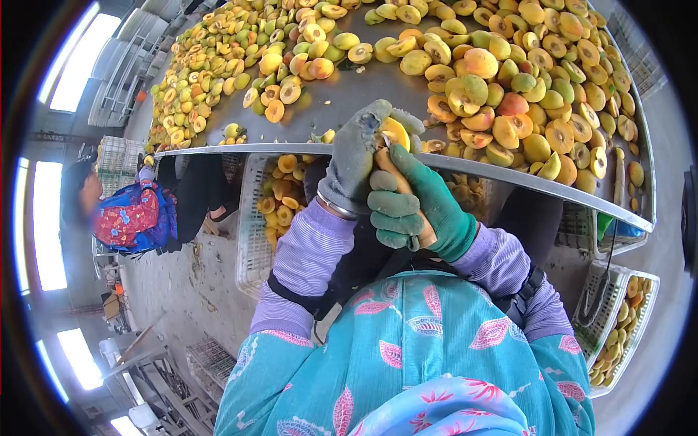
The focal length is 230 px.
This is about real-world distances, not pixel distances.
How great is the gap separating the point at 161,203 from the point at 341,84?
930 millimetres

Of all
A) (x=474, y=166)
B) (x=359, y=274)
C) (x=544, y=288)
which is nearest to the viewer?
(x=544, y=288)

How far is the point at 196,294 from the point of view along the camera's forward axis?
1.285 m

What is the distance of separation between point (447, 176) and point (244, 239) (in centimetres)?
74.2

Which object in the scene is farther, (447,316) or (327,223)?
(327,223)

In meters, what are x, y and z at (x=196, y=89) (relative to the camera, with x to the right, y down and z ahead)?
(-0.656, -0.542, 0.610)

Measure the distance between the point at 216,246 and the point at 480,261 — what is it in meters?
1.433

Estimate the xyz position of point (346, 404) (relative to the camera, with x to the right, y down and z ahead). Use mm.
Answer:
(-9, 143, 134)

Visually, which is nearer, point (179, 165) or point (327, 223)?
point (327, 223)

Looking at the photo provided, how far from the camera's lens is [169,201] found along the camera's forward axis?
2.549 feet

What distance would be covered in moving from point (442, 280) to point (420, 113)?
0.328m

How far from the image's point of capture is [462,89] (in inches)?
12.37

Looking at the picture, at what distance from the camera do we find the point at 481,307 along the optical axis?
0.215m

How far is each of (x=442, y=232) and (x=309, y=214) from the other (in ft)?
0.523

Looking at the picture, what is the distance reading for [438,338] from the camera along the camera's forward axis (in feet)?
0.652

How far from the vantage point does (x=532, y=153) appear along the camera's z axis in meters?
0.298

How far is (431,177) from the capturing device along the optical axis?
219 millimetres

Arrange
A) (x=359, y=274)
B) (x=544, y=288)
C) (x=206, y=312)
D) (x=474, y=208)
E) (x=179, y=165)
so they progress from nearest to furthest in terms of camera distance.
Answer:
(x=544, y=288), (x=359, y=274), (x=474, y=208), (x=179, y=165), (x=206, y=312)

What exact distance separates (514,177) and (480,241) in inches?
5.99

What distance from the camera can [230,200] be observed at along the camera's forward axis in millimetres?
1114

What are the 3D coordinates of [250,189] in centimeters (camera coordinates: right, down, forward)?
(-40.4, -12.4, 76.6)

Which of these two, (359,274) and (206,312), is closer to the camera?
(359,274)

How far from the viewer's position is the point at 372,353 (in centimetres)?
18.6
